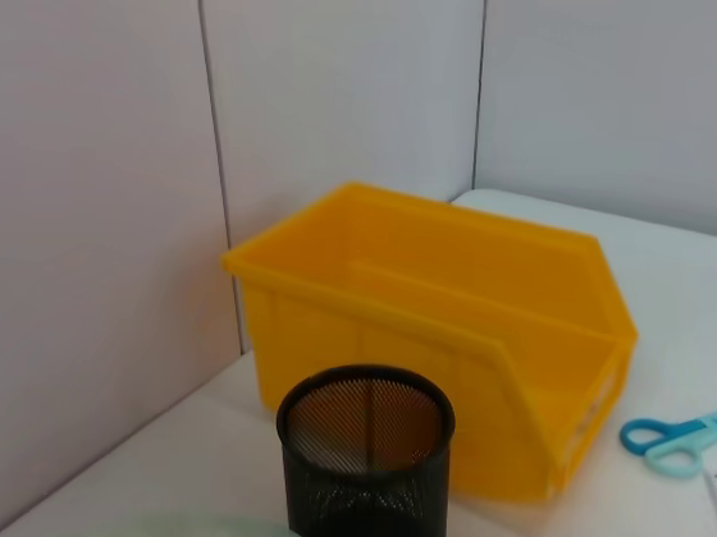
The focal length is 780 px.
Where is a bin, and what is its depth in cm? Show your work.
Pixel: (497, 307)
Endpoints: (244, 301), (622, 386)
Span in pixels = sqrt((622 - 244)**2 + (386 - 301)**2) = 387 px
True span ~ 23.6 cm
Distance from the camera = focal length * true span / span in pixels = 780 * 23.6 / 387 = 47.6 cm
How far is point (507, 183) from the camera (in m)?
0.843
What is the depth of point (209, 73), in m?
0.478
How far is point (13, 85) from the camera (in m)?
0.371
